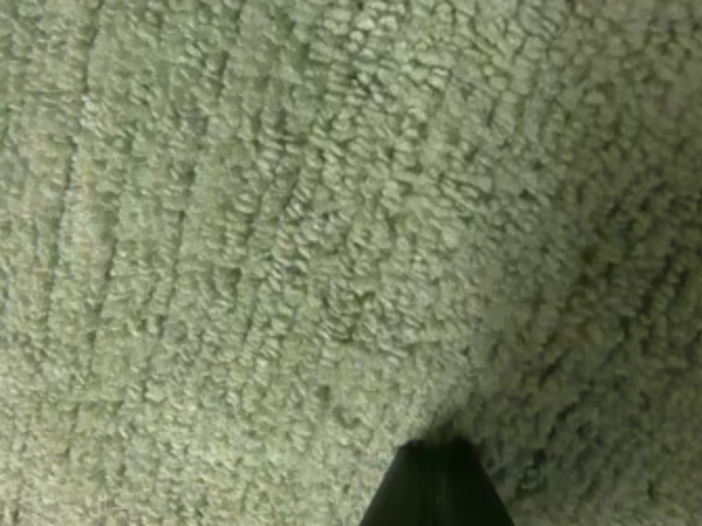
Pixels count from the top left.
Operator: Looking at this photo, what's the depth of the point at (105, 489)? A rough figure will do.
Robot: 0.11 m
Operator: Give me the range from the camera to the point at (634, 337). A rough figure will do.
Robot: 0.08 m
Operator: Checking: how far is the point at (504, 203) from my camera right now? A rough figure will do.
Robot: 0.08 m
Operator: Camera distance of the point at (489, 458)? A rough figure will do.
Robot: 0.09 m
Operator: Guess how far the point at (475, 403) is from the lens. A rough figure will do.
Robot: 0.09 m
